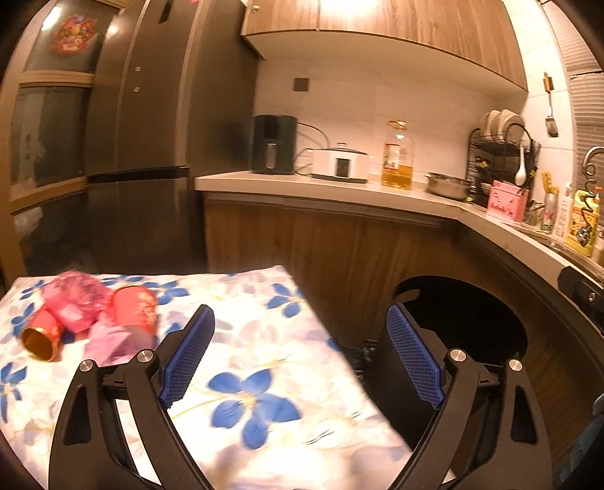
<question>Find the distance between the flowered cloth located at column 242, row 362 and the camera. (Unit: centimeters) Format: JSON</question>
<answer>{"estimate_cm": 25.6}</answer>
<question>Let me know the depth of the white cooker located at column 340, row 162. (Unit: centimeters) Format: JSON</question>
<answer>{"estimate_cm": 93.2}</answer>
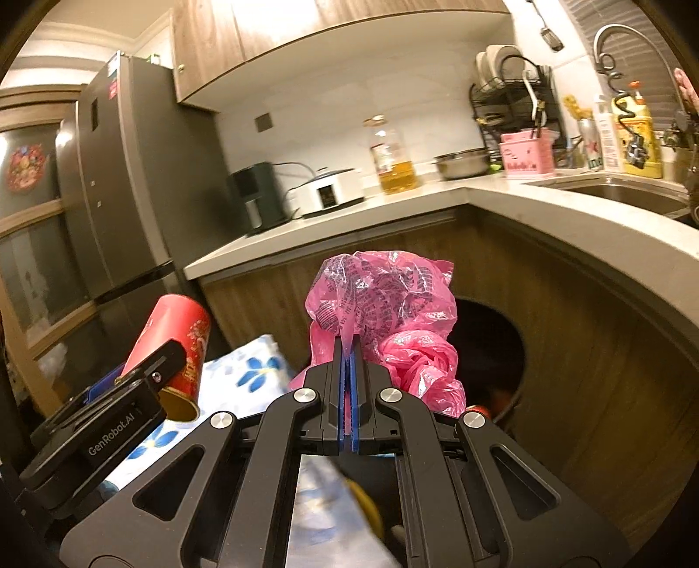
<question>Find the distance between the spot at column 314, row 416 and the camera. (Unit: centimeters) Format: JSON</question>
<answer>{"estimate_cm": 7.8}</answer>
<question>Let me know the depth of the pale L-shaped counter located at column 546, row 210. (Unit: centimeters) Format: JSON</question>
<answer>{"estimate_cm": 28.3}</answer>
